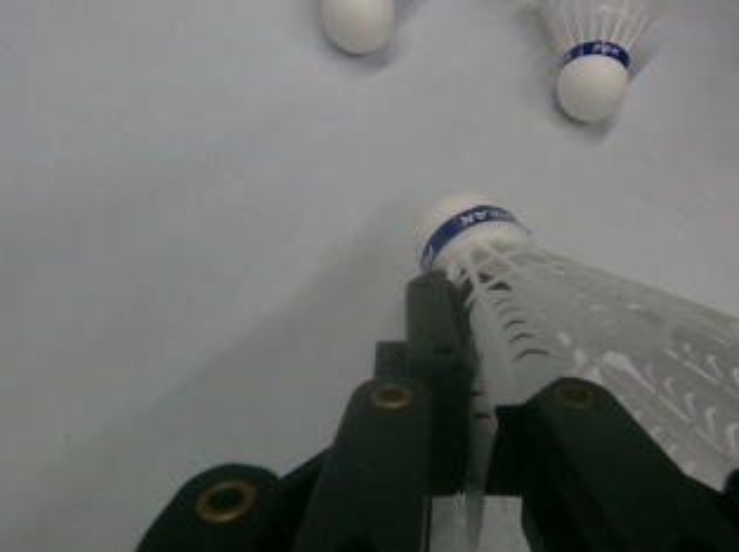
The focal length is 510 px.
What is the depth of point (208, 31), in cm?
17.9
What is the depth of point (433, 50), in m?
0.20
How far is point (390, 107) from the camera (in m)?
0.18
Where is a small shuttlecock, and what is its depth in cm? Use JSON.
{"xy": [364, 27], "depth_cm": 17.6}
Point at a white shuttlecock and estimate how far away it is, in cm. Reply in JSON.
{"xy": [596, 27], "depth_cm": 19.0}
